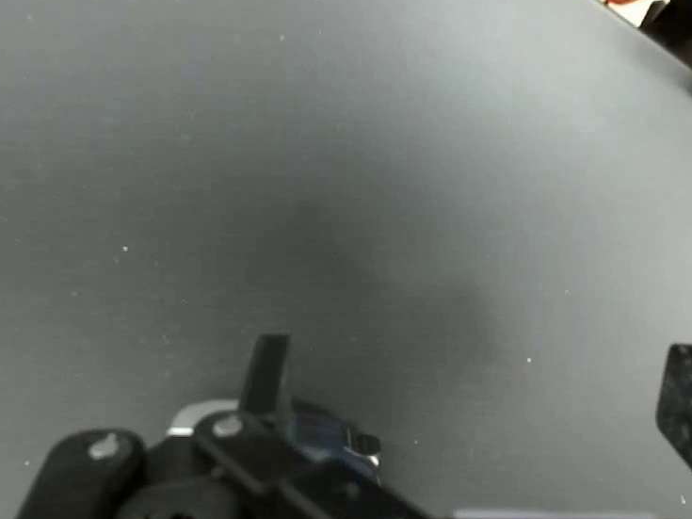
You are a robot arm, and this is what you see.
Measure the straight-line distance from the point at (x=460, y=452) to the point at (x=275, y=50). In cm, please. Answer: 16.0 centimeters.
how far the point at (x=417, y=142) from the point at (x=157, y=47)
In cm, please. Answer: 9.1 centimeters.
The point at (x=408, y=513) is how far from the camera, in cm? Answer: 8.7 centimeters.
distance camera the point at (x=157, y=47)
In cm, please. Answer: 22.9 centimeters.
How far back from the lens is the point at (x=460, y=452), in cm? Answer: 26.1 centimeters.
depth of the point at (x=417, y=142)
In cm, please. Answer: 23.8 centimeters.
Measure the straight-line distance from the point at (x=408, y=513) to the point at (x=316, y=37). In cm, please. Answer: 17.8 centimeters.
